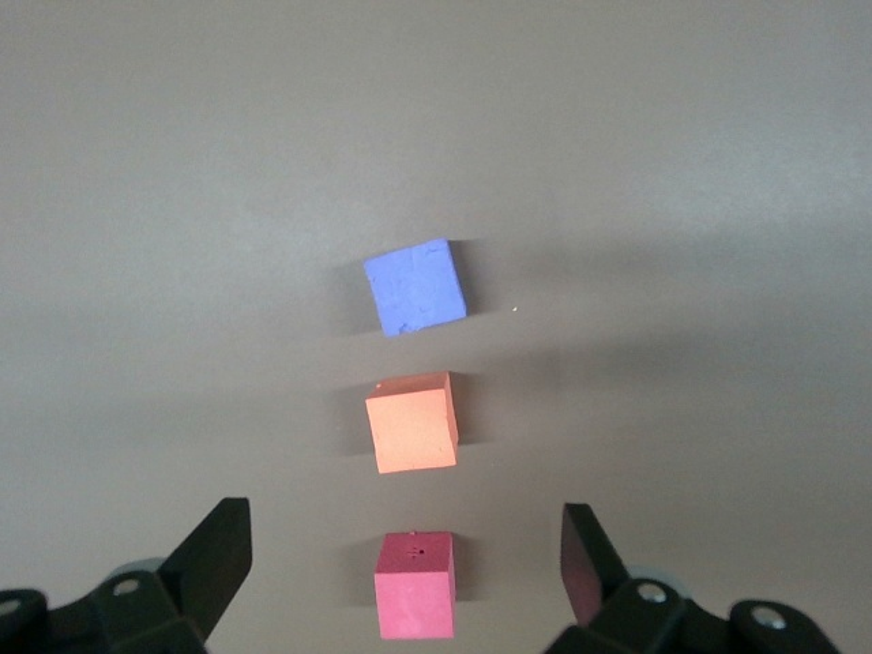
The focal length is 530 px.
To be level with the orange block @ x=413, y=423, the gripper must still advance 0.23 meters.
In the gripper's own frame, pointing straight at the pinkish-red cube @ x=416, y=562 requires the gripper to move down.
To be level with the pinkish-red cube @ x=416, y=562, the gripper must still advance 0.25 meters.
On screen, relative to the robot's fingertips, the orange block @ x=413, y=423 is higher.
